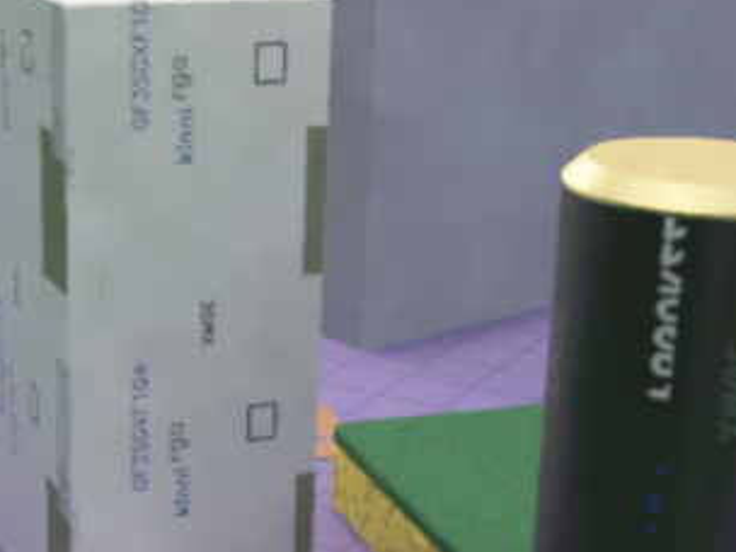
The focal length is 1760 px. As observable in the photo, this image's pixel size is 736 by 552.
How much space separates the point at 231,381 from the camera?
1.355ft

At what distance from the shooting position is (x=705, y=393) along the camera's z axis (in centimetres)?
33.1

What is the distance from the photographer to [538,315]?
702 mm

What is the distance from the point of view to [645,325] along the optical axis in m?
0.330

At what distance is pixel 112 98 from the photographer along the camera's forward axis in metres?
0.381

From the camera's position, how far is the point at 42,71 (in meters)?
0.391
